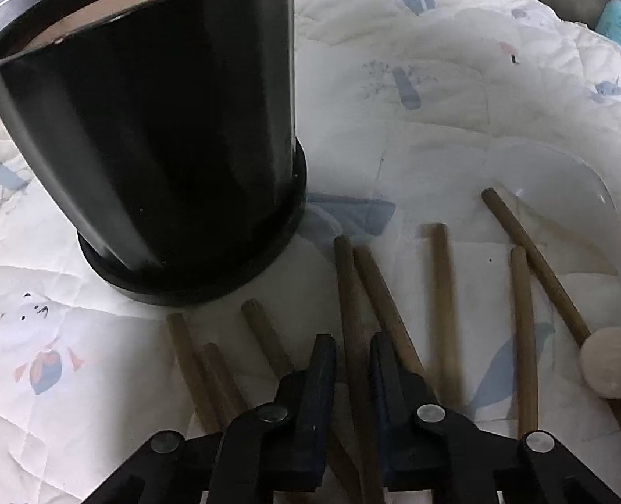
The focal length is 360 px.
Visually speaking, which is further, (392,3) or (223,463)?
(392,3)

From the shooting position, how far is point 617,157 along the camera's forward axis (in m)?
0.185

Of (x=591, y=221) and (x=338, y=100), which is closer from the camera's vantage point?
(x=591, y=221)

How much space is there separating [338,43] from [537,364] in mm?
249

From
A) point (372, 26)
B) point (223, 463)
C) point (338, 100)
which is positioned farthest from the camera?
point (372, 26)

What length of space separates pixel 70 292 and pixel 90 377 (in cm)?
4.3

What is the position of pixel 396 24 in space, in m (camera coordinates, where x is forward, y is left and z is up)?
(0.257, -0.069, 0.197)

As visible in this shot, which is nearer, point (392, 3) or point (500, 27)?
point (392, 3)

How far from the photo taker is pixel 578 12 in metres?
0.309

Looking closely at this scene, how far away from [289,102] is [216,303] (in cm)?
8.1

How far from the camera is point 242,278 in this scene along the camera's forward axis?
0.139 metres

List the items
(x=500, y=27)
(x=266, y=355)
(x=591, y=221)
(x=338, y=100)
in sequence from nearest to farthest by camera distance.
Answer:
(x=266, y=355)
(x=591, y=221)
(x=338, y=100)
(x=500, y=27)

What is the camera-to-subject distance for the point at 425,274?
0.144 metres

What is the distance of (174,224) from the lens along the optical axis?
106mm

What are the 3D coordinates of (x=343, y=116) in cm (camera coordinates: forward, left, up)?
(19.6, -1.8, 7.8)

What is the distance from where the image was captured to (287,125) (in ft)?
0.405

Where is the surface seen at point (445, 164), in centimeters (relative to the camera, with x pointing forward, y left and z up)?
(17.7, -7.1, 4.7)

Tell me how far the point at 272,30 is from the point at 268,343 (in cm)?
10.2

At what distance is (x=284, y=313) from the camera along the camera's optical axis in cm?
13.6

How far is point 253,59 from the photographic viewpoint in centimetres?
8.2

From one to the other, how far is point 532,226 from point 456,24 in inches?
9.13

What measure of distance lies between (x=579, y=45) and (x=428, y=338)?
38.1 cm

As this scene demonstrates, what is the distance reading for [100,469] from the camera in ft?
0.334
